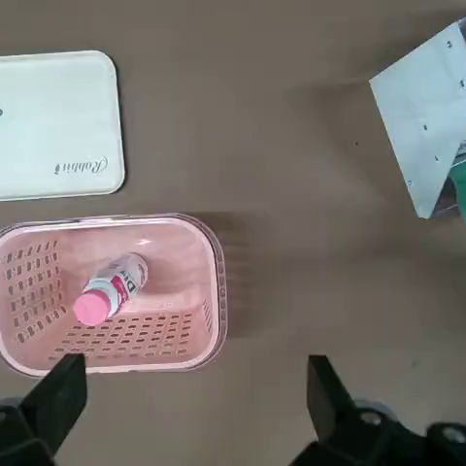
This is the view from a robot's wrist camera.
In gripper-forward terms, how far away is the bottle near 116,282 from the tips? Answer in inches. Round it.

Around 13 in

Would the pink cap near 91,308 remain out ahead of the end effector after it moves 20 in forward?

Nope

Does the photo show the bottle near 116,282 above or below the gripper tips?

Above

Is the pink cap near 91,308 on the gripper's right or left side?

Left

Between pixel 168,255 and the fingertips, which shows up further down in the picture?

The fingertips

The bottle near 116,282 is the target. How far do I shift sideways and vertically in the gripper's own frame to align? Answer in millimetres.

Left by 128 mm, down by 47 mm

